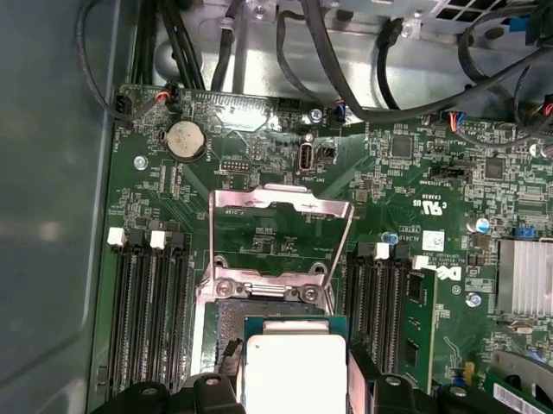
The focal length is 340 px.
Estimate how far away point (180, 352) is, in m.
0.18
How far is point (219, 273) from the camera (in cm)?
17.9
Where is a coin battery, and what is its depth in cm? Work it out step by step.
Location: (183, 139)
Edges: (166, 141), (205, 141)
Apparent span = 205 − 166 = 39 px
Real span ≈ 2.1 cm
Distance from the camera = focal length × real span / apparent span = 340 × 2.1 / 39 = 18.3 cm
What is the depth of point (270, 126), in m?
0.20
